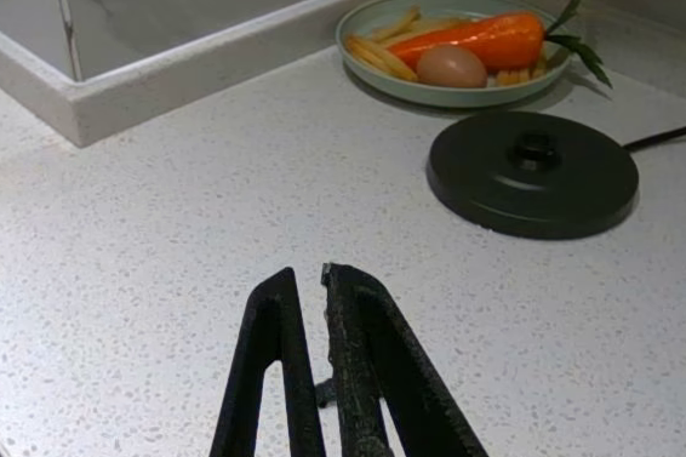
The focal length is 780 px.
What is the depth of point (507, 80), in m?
0.638
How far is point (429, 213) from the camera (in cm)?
53.1
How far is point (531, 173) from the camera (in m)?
0.530
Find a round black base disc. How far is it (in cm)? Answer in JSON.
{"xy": [532, 175], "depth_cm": 53.0}
